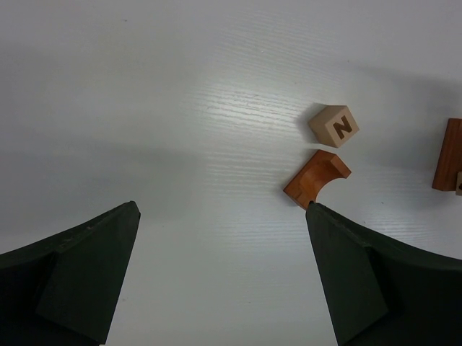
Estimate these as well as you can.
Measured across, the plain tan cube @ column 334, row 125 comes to 0.041 m.
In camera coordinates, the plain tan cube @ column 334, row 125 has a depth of 0.266 m.
